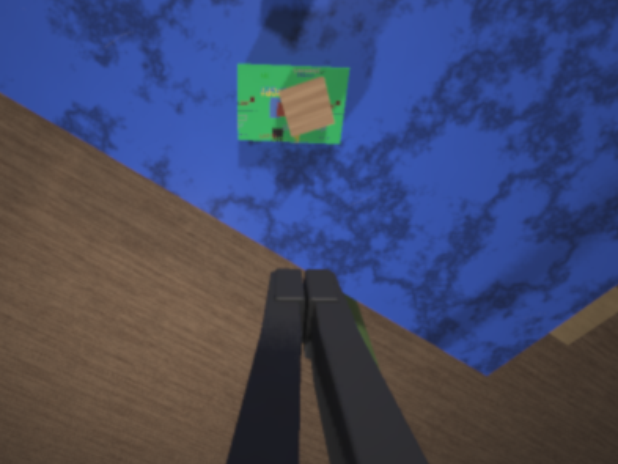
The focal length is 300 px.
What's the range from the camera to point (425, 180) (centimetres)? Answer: 35.9
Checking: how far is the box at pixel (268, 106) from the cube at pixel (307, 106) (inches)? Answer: 2.0
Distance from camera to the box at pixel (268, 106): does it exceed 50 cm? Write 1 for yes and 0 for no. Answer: 0
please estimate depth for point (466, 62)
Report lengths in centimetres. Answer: 30.3
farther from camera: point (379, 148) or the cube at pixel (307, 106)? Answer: point (379, 148)
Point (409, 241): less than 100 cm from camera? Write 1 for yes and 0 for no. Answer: 1
